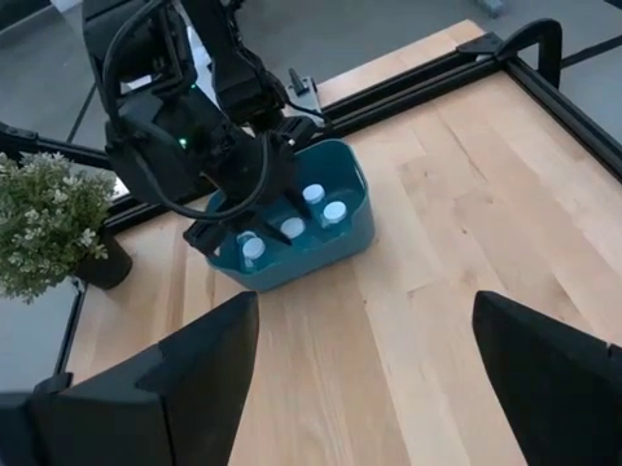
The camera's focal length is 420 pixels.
Question: How far across, left or right, is the bottle at [254, 245] from the jaws?
Answer: 9.2 centimetres left

Question: How far across, left or right, is the teal bin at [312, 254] from the jaws?
Answer: 2.4 centimetres left

Question: Robot, how far forward along the gripper's axis is the teal bin from your fingertips?
Answer: Roughly 34.2 centimetres

Question: What's the distance to the bottle at [254, 245] from the camera position?
Answer: Roughly 48.3 centimetres

